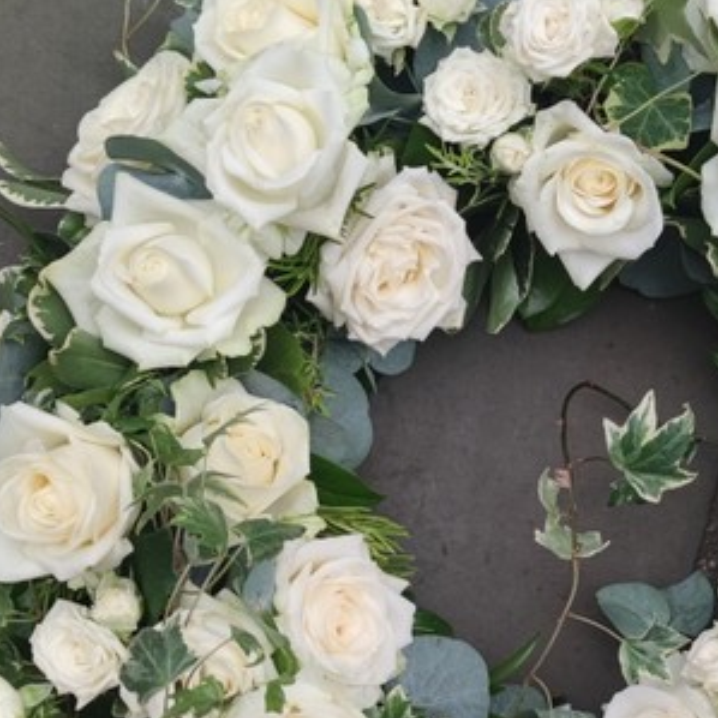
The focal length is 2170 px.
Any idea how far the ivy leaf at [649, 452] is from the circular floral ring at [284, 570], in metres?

Roughly 0.144 m.

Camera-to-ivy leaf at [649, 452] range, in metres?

Roughly 0.822 m.

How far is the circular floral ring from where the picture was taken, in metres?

Roughly 0.797 m.

